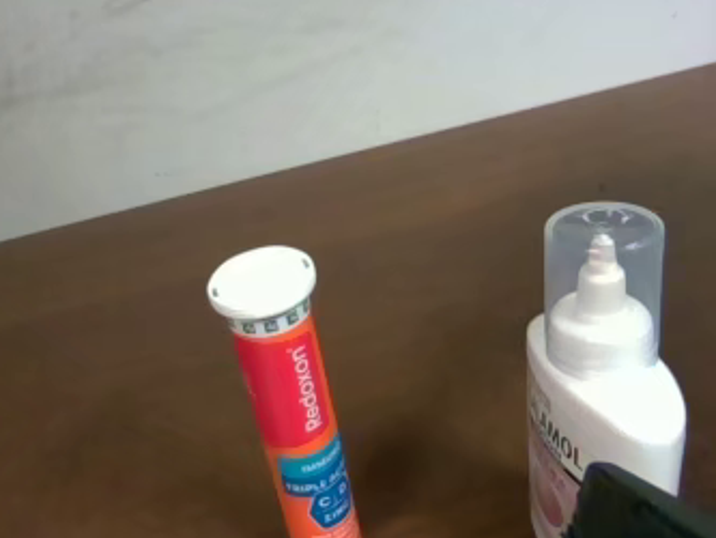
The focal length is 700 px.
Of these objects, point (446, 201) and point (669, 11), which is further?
point (669, 11)

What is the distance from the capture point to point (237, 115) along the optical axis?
23.73 inches

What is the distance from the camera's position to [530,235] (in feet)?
1.543

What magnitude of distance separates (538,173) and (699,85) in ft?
0.644

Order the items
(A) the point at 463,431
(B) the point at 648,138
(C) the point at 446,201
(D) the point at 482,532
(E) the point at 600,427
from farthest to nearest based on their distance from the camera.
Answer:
1. (B) the point at 648,138
2. (C) the point at 446,201
3. (A) the point at 463,431
4. (D) the point at 482,532
5. (E) the point at 600,427

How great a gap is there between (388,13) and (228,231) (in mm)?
228

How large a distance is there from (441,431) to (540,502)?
8.2 centimetres

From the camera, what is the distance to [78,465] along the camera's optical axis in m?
0.347

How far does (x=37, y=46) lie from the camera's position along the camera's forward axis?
1.766ft

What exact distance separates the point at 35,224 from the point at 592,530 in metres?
0.612

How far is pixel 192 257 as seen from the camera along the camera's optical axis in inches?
20.43

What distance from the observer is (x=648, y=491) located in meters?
0.089

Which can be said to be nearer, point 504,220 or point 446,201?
point 504,220

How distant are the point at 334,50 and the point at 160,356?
31.5 cm

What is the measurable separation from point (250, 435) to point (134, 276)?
0.208 meters

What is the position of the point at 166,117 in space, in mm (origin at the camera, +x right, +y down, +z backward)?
(-167, -133, -590)

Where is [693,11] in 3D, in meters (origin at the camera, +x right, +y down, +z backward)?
(0.285, -0.223, -0.651)

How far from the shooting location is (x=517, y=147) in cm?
58.8

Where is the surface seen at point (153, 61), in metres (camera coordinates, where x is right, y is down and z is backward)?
(-0.172, -0.175, -0.566)

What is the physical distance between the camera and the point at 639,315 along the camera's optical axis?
0.213 metres

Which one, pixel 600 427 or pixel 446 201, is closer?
pixel 600 427

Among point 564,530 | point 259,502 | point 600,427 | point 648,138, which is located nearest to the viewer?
point 600,427

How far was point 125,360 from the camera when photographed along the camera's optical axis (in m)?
0.419
